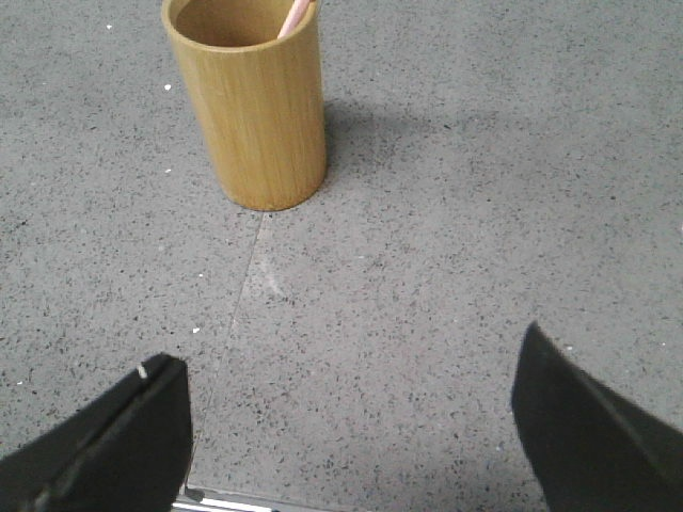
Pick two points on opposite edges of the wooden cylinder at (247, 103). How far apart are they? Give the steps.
Actual span: about 7.5 cm
Edge pixels: (193, 106), (321, 101)
Span in pixels = sqrt((321 - 193)^2 + (106 - 101)^2) = 128 px
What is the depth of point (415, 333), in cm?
31.5
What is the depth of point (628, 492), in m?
0.072
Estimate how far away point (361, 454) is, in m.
0.279
